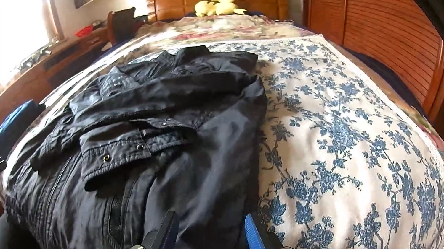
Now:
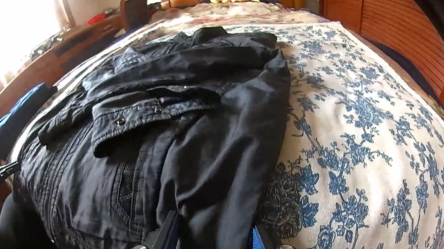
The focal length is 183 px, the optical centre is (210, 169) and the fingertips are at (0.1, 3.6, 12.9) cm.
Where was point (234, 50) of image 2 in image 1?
[212, 77]
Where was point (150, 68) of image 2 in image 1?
[133, 97]
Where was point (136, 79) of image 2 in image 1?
[120, 107]
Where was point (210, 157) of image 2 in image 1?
[189, 194]
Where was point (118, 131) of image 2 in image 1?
[104, 168]
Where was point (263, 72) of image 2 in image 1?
[240, 102]
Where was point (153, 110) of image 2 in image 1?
[136, 146]
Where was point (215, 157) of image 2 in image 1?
[194, 195]
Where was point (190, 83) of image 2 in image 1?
[171, 112]
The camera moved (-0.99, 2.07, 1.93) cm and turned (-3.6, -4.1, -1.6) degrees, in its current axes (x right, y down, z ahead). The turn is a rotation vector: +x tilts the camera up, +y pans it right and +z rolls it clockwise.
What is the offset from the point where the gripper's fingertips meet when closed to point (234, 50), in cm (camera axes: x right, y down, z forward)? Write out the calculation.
Match in image 1: (212, 77)
Lens distortion: too large to triangulate
Depth ≈ 24.5 cm
Right of the camera ≈ 3.8 cm
Down from the camera ≈ -18.9 cm
From the fingertips = (right, down, depth) - fingertips = (3.8, -18.9, 24.5) - (0.1, 3.6, 12.9) = (3.7, -22.5, 11.6) cm
Between the fingers? no
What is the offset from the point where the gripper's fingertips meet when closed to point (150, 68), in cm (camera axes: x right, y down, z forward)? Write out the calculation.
Match in image 1: (133, 97)
Lens distortion: too large to triangulate
Depth ≈ 25.3 cm
Right of the camera ≈ -9.7 cm
Down from the camera ≈ -16.3 cm
From the fingertips = (right, down, depth) - fingertips = (-9.7, -16.3, 25.3) - (0.1, 3.6, 12.9) = (-9.8, -19.9, 12.4) cm
Between the fingers? no
